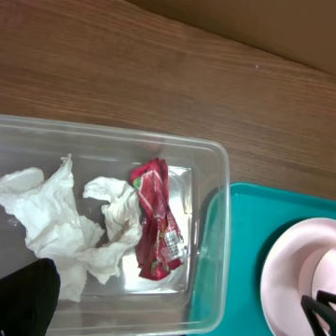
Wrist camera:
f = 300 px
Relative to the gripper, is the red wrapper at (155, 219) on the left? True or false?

true

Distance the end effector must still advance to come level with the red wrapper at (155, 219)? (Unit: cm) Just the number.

21.9

